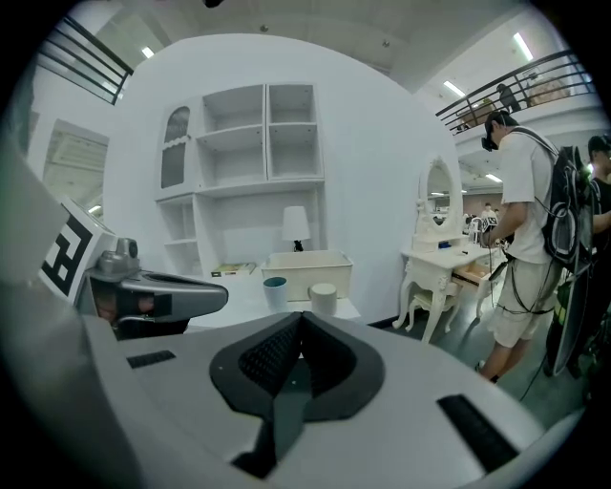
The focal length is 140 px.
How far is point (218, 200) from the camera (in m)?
0.889
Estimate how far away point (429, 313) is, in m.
1.206
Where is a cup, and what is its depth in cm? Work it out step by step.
Position in the image: (323, 294)
Edges: (310, 298), (336, 298)
Apparent size = 336 - 310 = 26 px
True size ~ 8.1 cm
Distance from the camera = focal length * true size / apparent size = 140 * 8.1 / 26 = 43.6 cm
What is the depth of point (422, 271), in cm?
91.2
